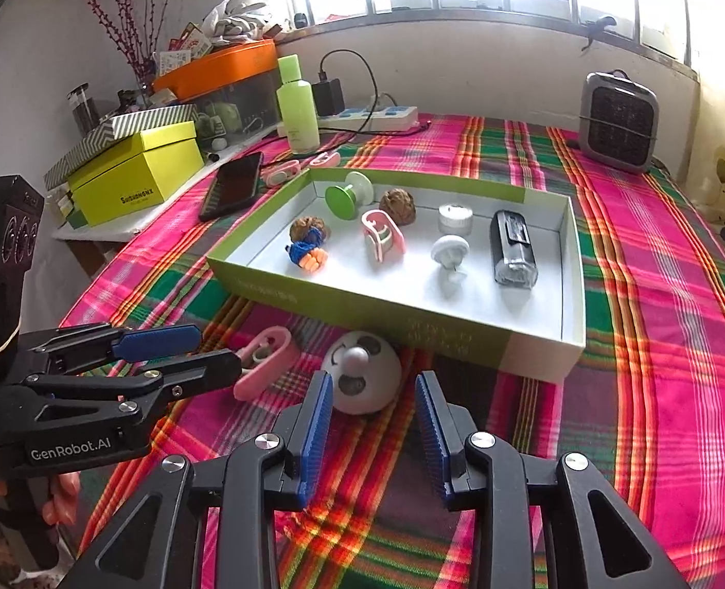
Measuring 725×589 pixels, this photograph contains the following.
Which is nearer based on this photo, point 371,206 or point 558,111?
point 371,206

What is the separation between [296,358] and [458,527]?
127mm

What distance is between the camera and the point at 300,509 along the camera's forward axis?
0.209 feet

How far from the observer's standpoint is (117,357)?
0.142 metres

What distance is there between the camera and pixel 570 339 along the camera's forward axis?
138 millimetres

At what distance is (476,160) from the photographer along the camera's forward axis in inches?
12.88

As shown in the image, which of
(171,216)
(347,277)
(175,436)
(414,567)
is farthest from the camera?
(171,216)

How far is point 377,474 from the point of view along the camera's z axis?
130 millimetres

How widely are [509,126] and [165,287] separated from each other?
1.779 feet

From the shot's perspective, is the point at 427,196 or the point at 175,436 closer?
the point at 175,436

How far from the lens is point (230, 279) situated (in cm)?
21.2

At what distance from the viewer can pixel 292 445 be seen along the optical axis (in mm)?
76

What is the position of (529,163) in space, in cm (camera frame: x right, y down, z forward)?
(20.1, -16.0, 32.2)

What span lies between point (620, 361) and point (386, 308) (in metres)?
0.146

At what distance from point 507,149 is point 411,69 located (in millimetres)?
330

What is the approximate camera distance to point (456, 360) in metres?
0.166

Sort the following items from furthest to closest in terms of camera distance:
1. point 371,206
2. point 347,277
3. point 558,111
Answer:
point 558,111, point 371,206, point 347,277

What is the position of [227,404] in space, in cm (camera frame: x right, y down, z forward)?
(-8.0, 6.4, 16.8)

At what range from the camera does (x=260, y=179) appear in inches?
15.11

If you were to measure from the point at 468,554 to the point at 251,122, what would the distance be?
2.487 ft

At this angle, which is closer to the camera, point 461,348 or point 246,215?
point 461,348

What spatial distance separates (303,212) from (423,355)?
0.193m

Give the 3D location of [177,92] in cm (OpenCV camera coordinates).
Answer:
(-40.3, -43.8, 49.6)
